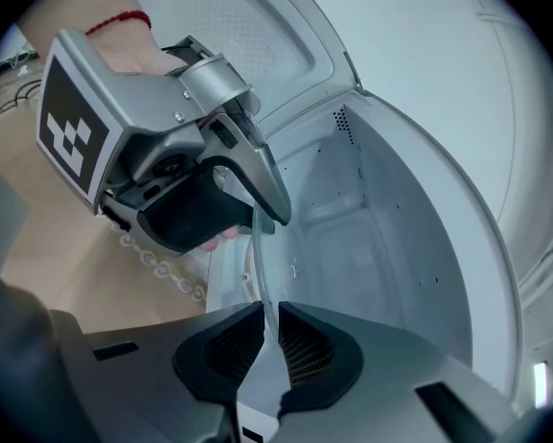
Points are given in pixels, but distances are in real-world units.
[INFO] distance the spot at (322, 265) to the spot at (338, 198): 16.9 cm
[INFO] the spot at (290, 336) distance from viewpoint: 6.7 cm
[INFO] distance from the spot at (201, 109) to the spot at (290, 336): 14.8 cm
